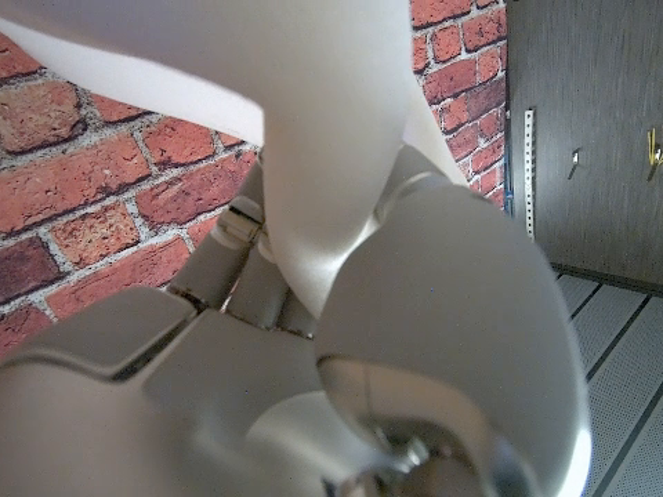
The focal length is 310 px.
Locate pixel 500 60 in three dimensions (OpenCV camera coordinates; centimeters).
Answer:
(41.2, -42.6, 78.5)

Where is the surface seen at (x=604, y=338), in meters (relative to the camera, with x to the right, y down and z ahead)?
(1.337, 0.415, 1.550)

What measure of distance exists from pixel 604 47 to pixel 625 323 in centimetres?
120.8

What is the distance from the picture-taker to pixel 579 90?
1.541 metres

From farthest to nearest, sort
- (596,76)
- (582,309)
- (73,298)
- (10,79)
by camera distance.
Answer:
(582,309) → (596,76) → (73,298) → (10,79)

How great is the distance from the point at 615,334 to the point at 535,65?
4.280ft

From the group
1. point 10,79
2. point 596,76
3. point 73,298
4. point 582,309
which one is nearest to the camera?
point 10,79

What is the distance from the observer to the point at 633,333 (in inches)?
60.48

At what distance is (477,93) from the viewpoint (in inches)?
30.00

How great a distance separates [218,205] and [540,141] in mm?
1918

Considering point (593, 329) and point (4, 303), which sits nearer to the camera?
point (4, 303)

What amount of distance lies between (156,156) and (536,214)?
7.150ft

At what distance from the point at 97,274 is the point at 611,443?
5.626ft

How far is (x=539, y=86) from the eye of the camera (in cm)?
165.2

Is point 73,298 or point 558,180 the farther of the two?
point 558,180

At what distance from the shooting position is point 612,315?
5.421 ft

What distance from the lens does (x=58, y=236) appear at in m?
0.376

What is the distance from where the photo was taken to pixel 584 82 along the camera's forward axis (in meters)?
1.513

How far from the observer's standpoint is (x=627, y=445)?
1.171m

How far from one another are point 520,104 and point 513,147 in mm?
223

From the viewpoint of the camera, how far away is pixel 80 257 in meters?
0.392

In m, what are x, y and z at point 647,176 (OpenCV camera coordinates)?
(1.482, -0.312, 1.516)

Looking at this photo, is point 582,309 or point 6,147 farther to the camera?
point 582,309
